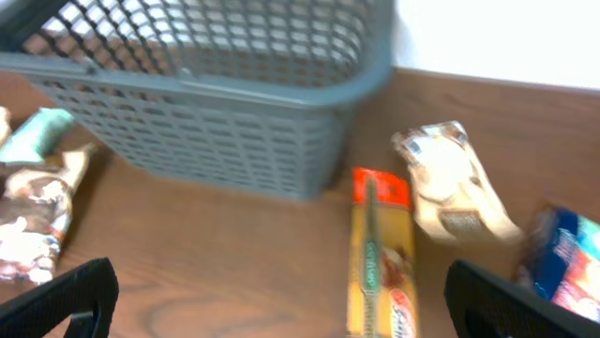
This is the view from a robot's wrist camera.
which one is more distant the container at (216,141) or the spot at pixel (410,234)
spot at pixel (410,234)
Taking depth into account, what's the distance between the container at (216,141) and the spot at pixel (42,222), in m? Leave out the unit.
0.332
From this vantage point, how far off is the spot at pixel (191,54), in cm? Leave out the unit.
57.4
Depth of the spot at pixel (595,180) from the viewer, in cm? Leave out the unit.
50.0
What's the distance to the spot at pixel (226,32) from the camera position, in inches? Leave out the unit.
20.5
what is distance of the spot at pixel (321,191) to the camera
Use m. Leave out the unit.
0.490
